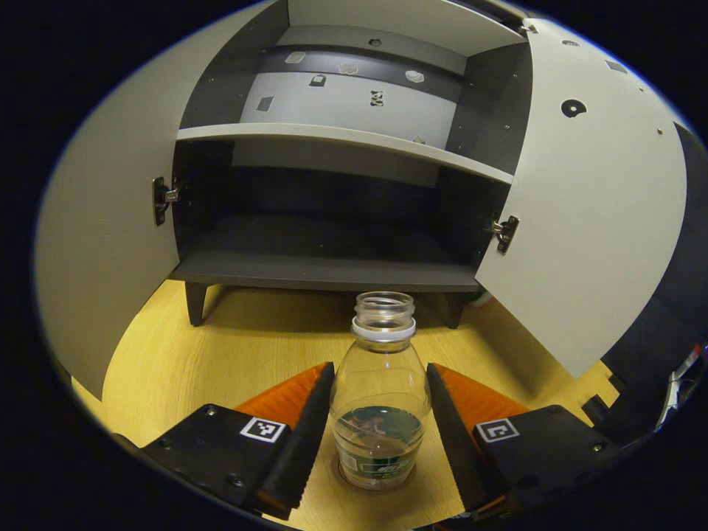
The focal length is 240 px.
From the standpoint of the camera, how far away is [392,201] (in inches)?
19.51

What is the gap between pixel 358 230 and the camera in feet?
1.413

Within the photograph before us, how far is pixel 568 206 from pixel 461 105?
0.415 m

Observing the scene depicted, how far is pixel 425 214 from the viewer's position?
1.687 feet

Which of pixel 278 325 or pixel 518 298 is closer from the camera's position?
pixel 518 298

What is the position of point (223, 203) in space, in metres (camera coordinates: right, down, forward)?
(-0.275, -0.143, 0.421)

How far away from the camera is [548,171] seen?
192 mm

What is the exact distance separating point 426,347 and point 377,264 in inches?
6.88

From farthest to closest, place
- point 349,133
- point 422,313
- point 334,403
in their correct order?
point 422,313 > point 349,133 > point 334,403

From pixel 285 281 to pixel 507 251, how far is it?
285 mm

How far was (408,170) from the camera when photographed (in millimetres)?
465

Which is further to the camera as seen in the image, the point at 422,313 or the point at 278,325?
the point at 422,313

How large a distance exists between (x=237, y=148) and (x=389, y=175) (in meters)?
0.338

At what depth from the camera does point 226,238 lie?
327mm

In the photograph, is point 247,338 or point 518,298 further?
point 247,338

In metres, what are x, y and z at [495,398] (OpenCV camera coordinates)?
(0.069, 0.077, 0.085)

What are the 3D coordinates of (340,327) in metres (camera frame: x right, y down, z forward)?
(-0.023, 0.113, 0.367)

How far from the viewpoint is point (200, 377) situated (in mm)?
234

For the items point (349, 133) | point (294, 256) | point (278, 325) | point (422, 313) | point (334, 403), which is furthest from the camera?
point (422, 313)

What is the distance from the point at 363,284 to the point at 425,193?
33.5 cm

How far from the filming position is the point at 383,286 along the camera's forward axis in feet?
0.927

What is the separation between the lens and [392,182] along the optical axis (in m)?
0.475

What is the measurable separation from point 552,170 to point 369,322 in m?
0.288
